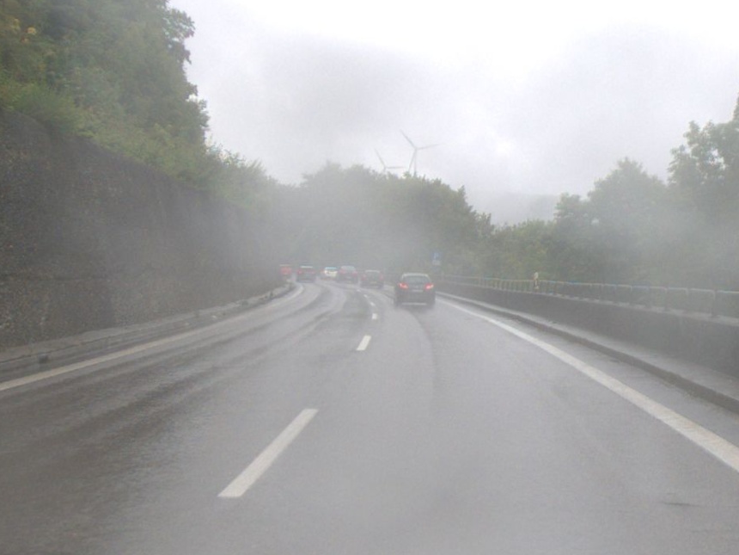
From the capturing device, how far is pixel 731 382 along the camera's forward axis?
17.6 meters

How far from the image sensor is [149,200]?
3970cm

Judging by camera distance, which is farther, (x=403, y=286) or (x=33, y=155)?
(x=403, y=286)

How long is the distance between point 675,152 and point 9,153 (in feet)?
139

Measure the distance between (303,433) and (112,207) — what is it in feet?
70.8

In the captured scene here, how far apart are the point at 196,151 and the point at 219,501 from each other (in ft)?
150

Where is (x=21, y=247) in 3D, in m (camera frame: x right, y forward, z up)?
(-6.02, 25.06, 0.50)

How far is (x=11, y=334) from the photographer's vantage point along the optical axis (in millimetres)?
23274

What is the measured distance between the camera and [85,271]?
29447 millimetres

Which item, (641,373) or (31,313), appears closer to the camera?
(641,373)

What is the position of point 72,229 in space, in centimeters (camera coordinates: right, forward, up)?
(-602, 2935, 94)

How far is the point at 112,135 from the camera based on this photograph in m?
38.8

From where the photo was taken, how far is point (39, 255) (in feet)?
86.8

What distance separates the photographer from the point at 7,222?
81.4 ft

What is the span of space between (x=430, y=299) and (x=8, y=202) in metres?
38.8

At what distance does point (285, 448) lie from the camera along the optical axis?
39.8 ft

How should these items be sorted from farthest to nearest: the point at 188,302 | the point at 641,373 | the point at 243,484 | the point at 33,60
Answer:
the point at 33,60 > the point at 188,302 > the point at 641,373 > the point at 243,484

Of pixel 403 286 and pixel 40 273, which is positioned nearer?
pixel 40 273

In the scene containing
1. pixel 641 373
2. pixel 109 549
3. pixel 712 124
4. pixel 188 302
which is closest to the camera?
pixel 109 549

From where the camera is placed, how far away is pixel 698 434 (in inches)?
523

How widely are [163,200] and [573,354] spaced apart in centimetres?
1943

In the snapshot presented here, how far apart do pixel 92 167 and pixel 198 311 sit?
7.26m

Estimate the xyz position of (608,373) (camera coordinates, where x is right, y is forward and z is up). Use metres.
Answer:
(3.72, 21.39, -1.44)
